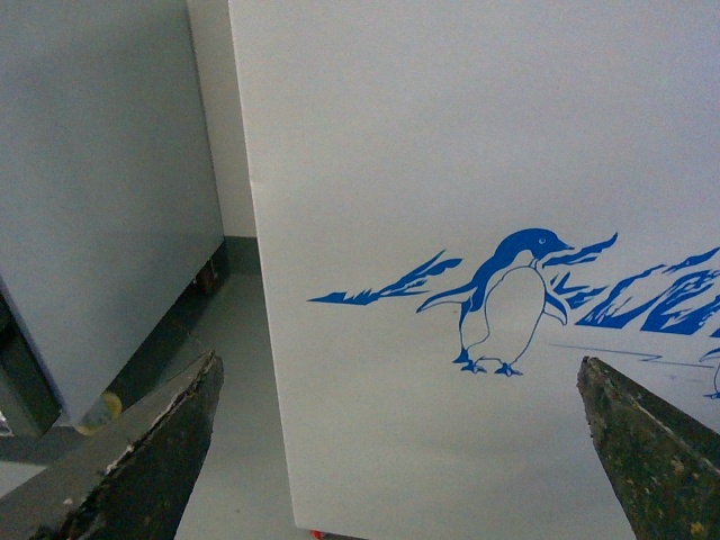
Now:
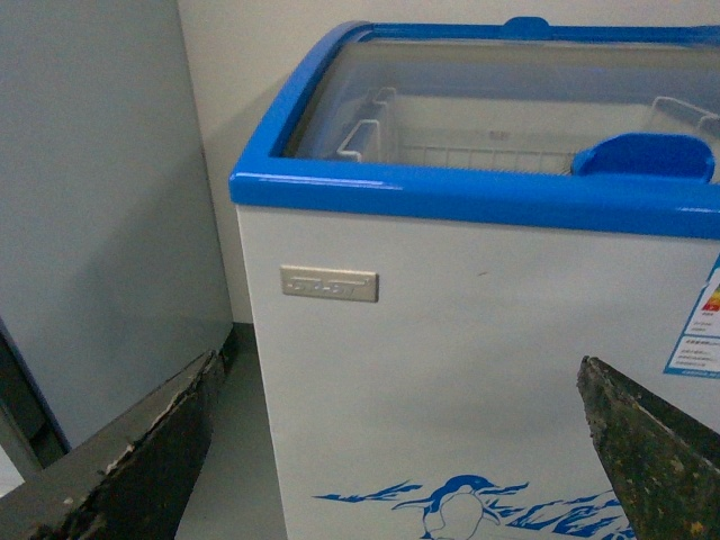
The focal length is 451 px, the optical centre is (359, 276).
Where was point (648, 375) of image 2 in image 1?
hidden
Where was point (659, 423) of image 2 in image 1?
on the gripper
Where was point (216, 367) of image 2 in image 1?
on the gripper
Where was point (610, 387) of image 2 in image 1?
on the gripper
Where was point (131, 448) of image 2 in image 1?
on the gripper
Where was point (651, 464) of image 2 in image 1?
on the gripper
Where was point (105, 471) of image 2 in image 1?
on the gripper
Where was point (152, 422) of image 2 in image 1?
on the gripper
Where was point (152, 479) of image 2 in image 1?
on the gripper
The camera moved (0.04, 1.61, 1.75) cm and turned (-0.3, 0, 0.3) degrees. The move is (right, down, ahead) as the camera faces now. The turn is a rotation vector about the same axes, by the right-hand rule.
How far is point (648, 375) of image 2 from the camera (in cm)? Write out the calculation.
In image 1: hidden, so can't triangulate
Depth ≈ 31.4 cm
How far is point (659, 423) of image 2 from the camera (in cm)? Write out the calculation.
In image 1: it moves with the camera, so can't triangulate
Depth ≈ 7.7 cm
